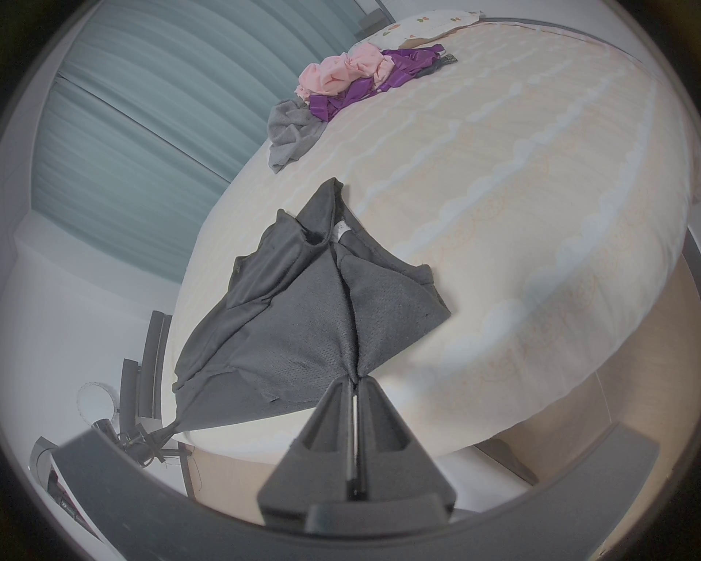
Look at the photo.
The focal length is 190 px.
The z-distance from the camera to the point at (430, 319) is 9.8 cm.
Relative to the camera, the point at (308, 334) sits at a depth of 13.2 cm.
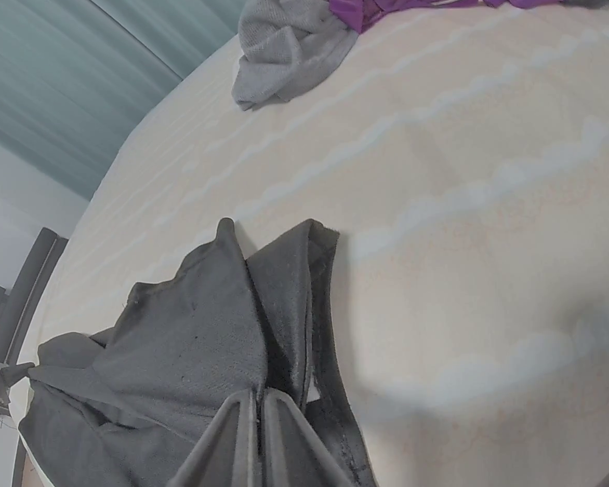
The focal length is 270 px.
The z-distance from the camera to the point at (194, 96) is 59.0 cm.
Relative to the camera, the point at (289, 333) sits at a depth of 11.4 cm.
